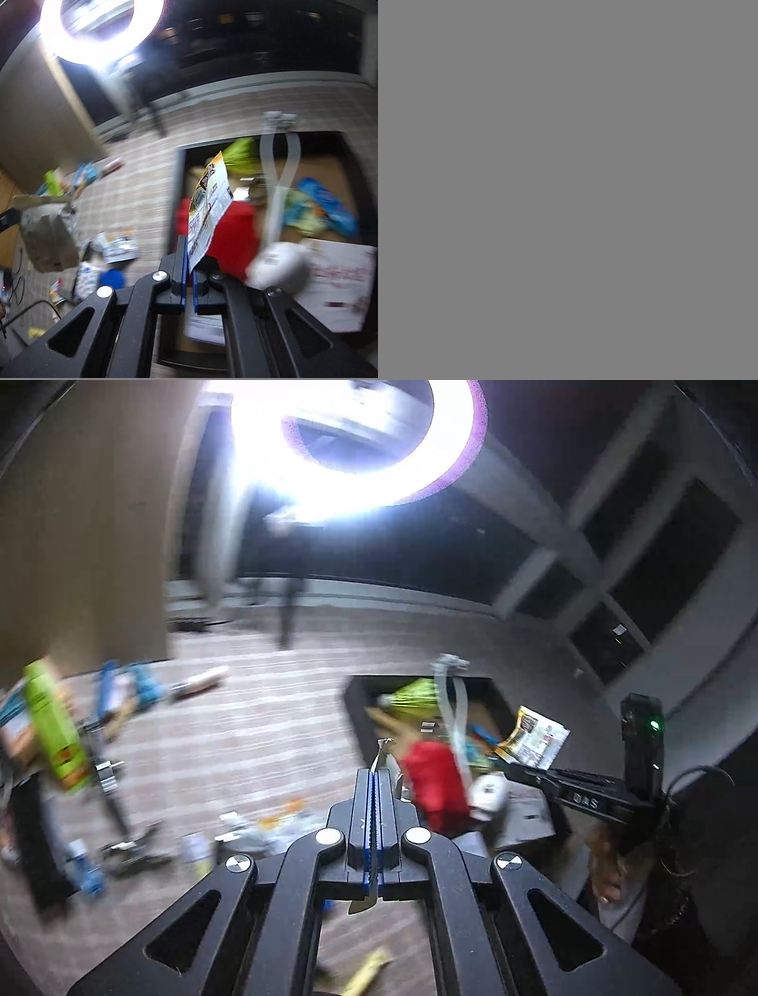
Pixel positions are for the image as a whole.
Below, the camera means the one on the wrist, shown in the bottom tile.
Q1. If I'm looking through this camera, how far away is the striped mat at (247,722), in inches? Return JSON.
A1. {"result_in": 11.5}

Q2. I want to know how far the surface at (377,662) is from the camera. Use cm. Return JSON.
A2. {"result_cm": 43.3}

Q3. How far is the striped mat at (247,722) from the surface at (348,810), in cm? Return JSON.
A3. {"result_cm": 24.2}

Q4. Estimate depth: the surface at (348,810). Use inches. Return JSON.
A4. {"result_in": 3.4}

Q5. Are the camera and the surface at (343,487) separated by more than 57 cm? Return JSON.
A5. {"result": false}

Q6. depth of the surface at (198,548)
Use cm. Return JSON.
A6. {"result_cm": 31.8}

